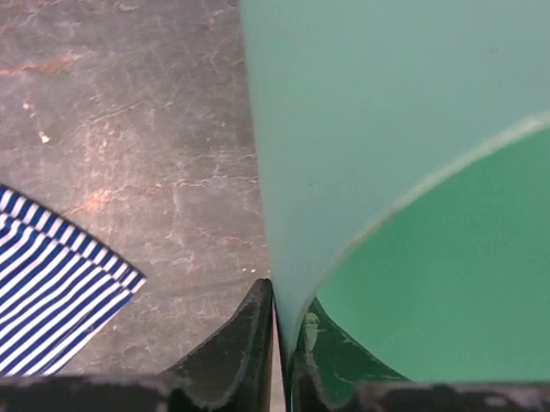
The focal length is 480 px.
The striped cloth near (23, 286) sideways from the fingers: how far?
From here, 7.7 in left.
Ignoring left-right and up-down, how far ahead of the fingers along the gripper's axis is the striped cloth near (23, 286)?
4.4 in forward.
